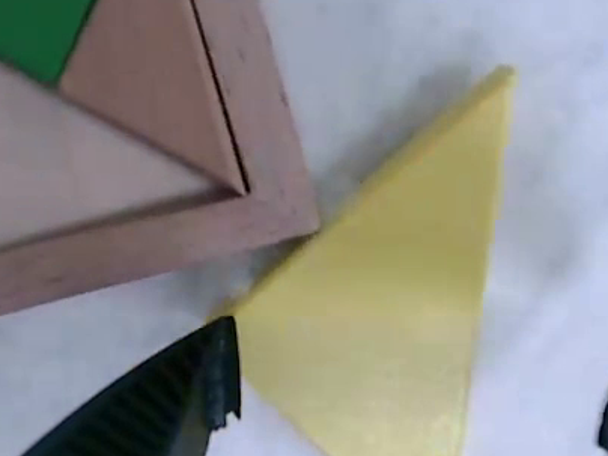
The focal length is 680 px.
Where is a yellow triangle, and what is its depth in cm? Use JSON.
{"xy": [360, 330], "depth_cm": 13.1}
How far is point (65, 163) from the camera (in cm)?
13.0
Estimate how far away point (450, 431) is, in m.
0.138
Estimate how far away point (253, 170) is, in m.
0.126
